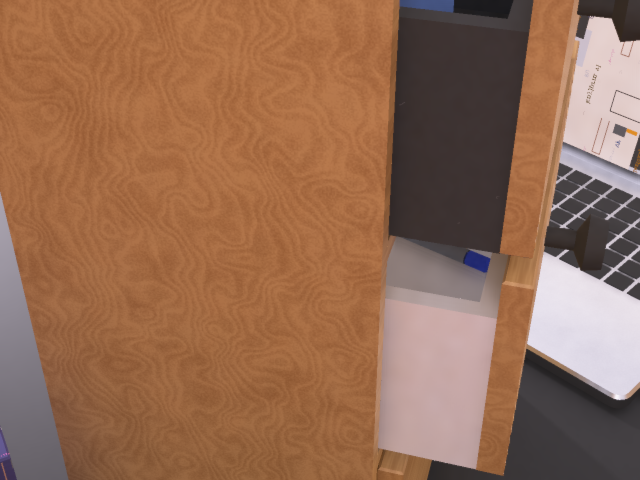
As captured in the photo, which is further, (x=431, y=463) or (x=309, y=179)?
(x=431, y=463)

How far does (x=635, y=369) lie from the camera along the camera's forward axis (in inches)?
25.85

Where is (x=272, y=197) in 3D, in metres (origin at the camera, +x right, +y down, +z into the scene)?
(-0.017, -0.015, 0.363)

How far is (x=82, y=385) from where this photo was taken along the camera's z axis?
45.9cm

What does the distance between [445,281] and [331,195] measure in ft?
0.65

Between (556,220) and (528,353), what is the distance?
150 millimetres

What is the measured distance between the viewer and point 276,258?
1.248ft

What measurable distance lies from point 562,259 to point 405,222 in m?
0.40

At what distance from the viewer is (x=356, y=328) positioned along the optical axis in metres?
0.39

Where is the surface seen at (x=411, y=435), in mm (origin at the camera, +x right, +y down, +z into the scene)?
(40, 86, 441)

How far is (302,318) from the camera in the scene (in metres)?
0.40

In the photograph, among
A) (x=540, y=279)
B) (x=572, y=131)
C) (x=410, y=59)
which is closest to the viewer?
(x=410, y=59)

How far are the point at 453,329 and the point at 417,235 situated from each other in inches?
1.83

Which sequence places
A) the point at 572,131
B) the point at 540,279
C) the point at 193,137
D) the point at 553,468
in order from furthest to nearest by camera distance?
the point at 572,131 → the point at 540,279 → the point at 553,468 → the point at 193,137

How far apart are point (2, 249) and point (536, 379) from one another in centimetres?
41.5

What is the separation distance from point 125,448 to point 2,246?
35.4 centimetres

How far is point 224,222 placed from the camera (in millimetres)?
377

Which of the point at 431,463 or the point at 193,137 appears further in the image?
the point at 431,463

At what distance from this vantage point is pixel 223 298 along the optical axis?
0.40m

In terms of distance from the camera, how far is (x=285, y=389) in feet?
1.39

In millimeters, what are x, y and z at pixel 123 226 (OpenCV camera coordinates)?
(-77, -5, 393)

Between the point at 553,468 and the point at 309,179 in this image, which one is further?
the point at 553,468

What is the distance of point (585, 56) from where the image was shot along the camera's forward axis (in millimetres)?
829
